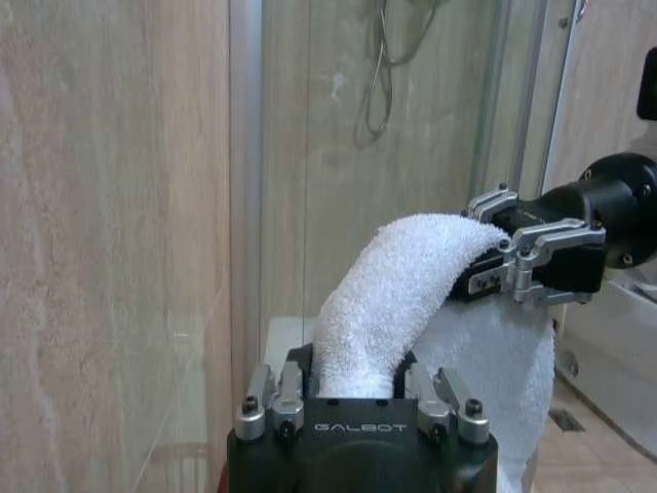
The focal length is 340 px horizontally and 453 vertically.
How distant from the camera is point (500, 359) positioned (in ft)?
0.73

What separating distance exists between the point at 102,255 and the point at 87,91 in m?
0.06

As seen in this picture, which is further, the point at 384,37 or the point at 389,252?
the point at 384,37

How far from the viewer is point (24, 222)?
0.429 feet

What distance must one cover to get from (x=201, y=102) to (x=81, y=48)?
18.2cm

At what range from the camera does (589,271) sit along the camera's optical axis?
0.682 ft

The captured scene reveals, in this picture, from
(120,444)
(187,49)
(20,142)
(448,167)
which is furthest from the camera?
(448,167)

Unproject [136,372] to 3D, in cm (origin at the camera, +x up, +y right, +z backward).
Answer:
(-6.0, -13.1, -22.0)

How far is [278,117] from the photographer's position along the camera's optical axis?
1.755 feet

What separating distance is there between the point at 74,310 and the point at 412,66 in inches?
25.85

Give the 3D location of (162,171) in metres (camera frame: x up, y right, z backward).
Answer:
(0.045, -0.127, -0.247)

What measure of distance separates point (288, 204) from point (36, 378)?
44.6cm

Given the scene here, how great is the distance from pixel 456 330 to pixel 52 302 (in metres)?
0.22

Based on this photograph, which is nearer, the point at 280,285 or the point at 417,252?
the point at 417,252

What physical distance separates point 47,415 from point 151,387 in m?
0.10

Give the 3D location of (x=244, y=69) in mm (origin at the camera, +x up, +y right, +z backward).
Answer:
(194, -125, -471)

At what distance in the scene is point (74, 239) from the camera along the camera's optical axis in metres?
0.16

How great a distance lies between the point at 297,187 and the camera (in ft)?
1.93

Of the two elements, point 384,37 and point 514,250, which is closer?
point 514,250

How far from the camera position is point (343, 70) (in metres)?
0.64

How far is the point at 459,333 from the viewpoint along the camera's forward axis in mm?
218

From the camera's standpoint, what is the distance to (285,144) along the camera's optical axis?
55.5cm

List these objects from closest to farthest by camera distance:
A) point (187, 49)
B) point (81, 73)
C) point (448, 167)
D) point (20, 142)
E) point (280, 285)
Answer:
point (20, 142), point (81, 73), point (187, 49), point (280, 285), point (448, 167)
